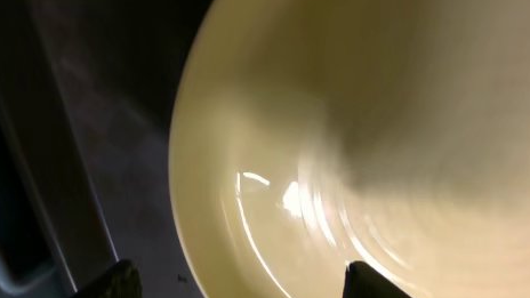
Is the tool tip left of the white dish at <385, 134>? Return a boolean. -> True
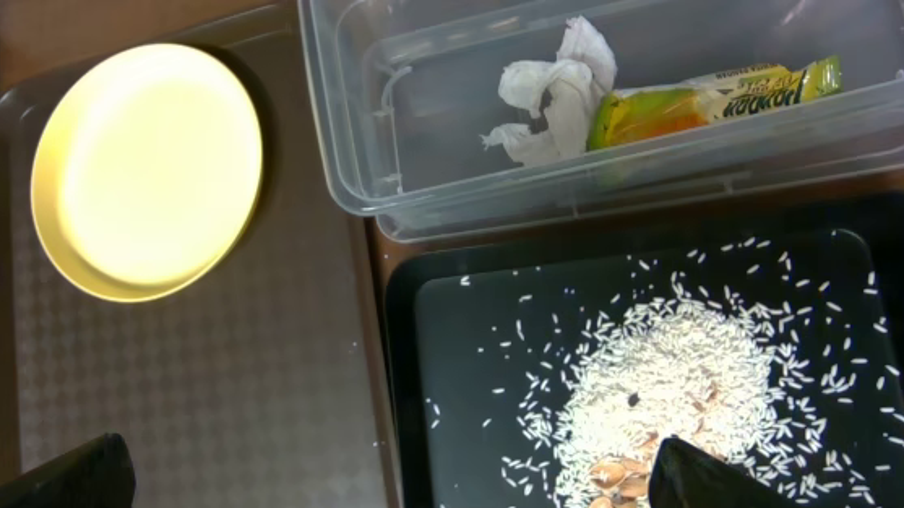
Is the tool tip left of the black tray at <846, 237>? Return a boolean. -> True
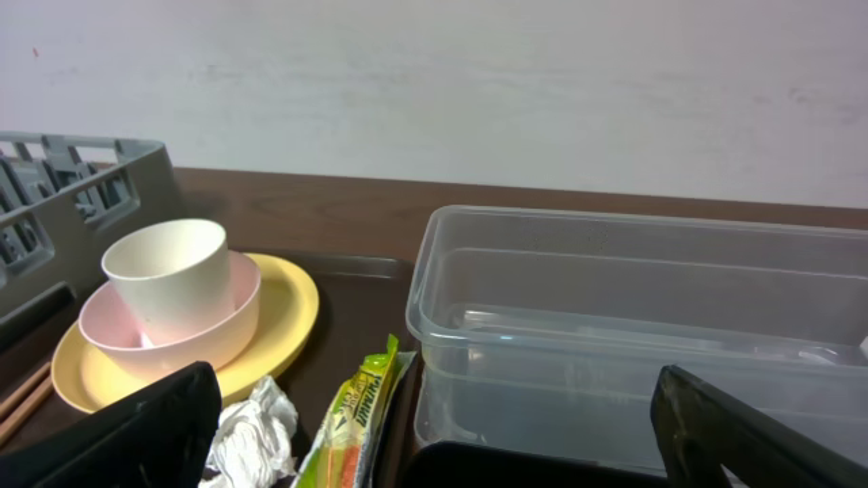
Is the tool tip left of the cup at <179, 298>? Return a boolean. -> False
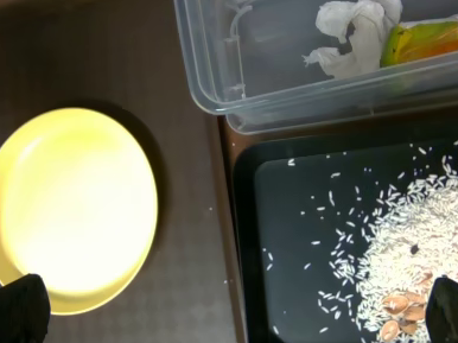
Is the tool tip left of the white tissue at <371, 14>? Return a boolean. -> True
